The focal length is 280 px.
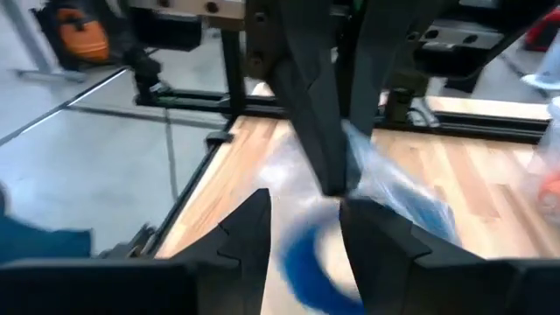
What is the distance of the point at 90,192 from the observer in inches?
58.98

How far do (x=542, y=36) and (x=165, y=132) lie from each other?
3718mm

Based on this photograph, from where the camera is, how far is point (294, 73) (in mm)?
105

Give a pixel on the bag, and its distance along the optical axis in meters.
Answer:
(385, 174), 0.089 meters

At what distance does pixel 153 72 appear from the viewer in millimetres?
702

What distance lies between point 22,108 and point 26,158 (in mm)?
737

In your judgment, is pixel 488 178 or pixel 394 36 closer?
pixel 394 36

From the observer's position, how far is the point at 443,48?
0.154 meters

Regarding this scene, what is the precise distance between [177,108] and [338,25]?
2.236 feet

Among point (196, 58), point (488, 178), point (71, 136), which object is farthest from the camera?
point (196, 58)

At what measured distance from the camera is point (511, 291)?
0.037 meters

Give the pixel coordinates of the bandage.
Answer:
(302, 257)

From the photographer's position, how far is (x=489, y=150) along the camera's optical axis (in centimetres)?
57.4

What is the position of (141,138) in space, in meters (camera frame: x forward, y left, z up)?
(1.877, 0.911, 0.115)

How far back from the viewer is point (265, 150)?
0.583m

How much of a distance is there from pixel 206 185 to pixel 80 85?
104.48 inches

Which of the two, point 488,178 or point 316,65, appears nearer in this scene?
point 316,65

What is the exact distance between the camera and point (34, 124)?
79.56 inches

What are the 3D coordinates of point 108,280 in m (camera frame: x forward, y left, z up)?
(0.034, 0.021, -0.015)
